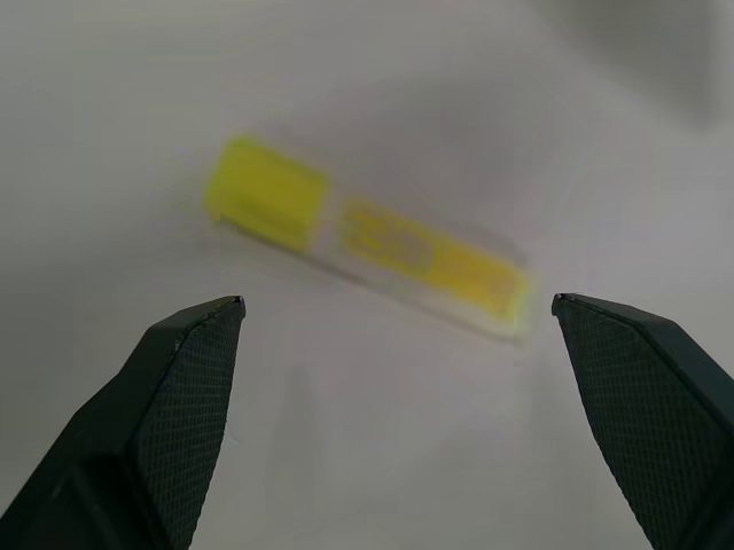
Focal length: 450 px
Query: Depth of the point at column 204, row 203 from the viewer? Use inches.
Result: 5.7 inches
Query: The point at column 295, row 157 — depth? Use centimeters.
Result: 15.4 centimeters
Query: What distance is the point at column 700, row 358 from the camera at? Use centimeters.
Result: 6.6 centimeters
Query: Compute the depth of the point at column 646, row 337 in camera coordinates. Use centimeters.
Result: 7.1 centimeters
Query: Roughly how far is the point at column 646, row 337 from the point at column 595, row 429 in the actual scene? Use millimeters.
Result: 23 millimeters
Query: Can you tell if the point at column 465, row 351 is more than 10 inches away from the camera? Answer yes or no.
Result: no
